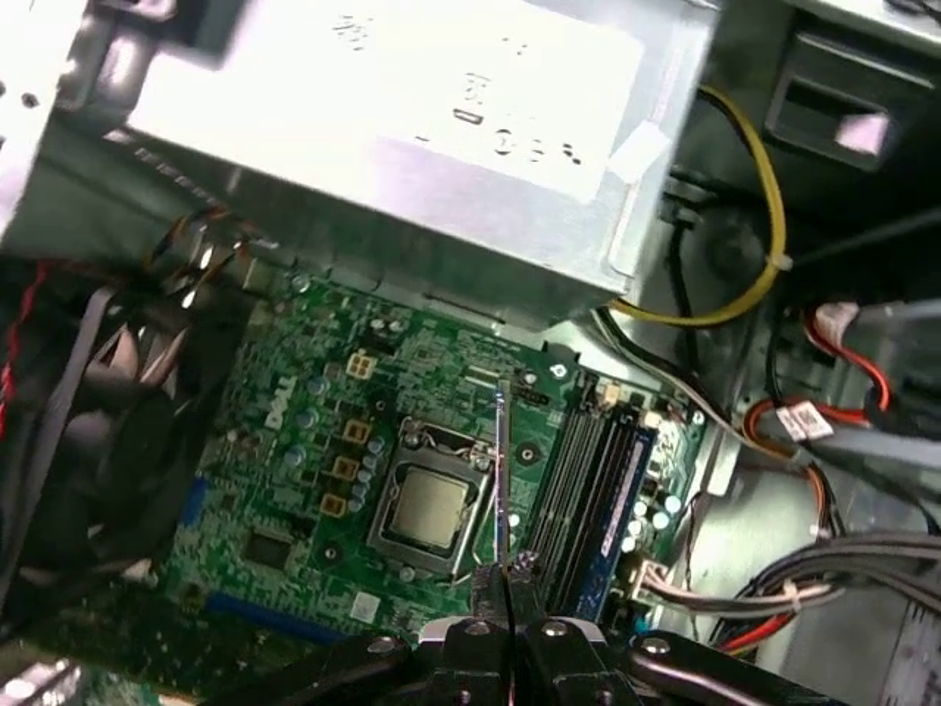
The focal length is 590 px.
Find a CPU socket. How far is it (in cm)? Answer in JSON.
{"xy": [435, 491], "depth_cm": 27.7}
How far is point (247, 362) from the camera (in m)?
0.282
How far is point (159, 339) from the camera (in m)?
0.183
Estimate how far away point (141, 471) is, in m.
0.189
